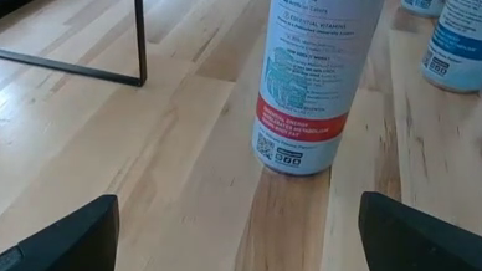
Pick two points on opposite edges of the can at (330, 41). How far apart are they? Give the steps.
Actual span ~ 5.3 cm
Edge pixels: (268, 28), (367, 50)
Span in the image = sqrt((367 - 268)**2 + (50 - 28)**2) = 101 px
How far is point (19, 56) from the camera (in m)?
0.372
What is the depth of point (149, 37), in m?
0.413
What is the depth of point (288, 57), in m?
0.214
